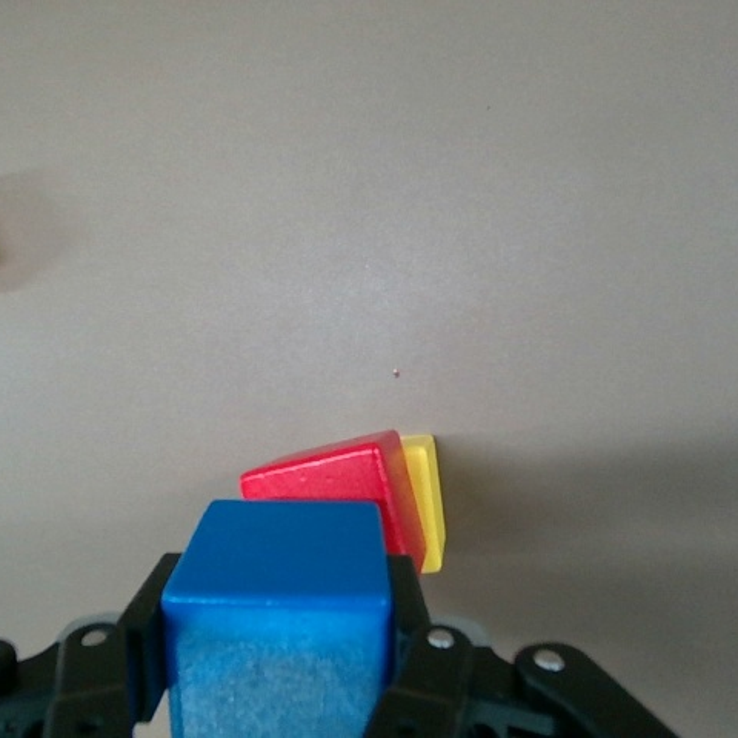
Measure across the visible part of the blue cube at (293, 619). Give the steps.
Real size ≈ 4.9 cm
Edges: (165, 619), (391, 619)
Apparent size = 391 - 165 = 226 px
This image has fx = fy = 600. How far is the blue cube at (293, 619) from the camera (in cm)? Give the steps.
Depth = focal length · real size / apparent size = 600 · 4.9 / 226 = 13.0 cm
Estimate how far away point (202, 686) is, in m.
0.13
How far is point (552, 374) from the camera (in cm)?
26.6
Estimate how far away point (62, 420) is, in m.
0.33
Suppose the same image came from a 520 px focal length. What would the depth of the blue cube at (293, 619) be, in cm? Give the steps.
Depth = focal length · real size / apparent size = 520 · 4.9 / 226 = 11.3 cm
